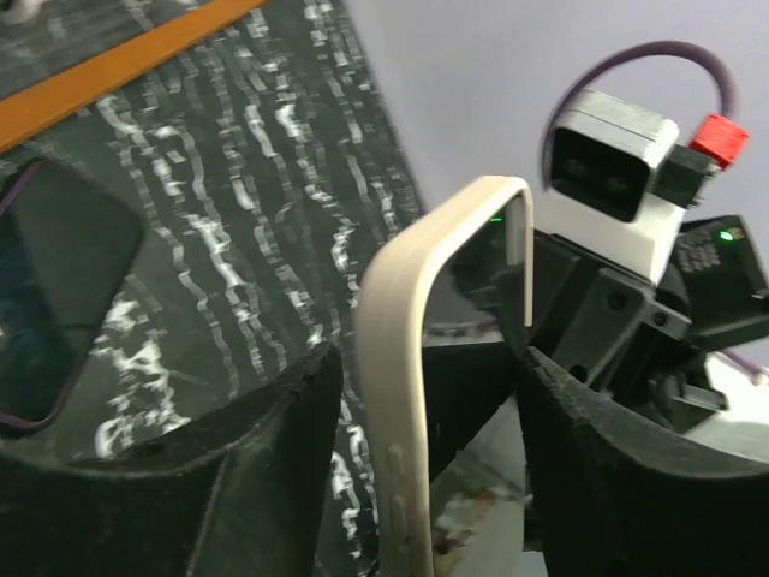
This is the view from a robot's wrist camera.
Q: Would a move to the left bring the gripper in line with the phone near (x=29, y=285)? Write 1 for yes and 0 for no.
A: 1
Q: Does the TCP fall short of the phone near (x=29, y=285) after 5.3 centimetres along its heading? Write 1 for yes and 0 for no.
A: 1
